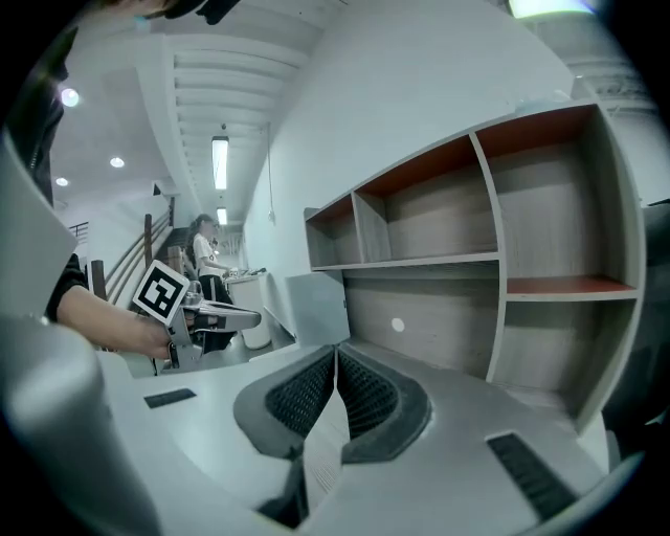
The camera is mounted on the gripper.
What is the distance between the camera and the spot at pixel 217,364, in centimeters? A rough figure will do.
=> It's about 119 cm away.
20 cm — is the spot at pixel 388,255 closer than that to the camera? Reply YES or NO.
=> NO
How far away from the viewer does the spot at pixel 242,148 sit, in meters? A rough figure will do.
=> Estimated at 1.79 m.
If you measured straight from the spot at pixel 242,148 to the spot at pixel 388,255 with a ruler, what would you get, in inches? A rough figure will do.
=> My estimate is 104 in.
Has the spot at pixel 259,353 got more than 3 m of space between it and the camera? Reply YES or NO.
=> NO
